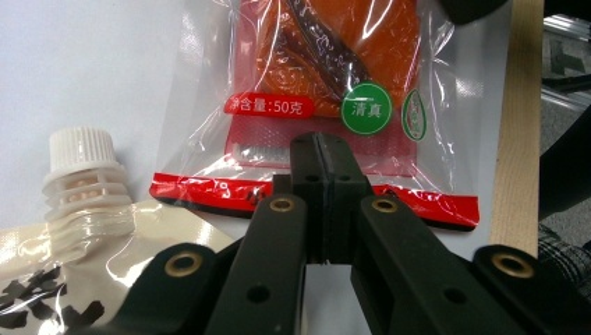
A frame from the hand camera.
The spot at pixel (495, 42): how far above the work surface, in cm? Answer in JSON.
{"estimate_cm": 0.0}
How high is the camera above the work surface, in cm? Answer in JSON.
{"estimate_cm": 10.6}
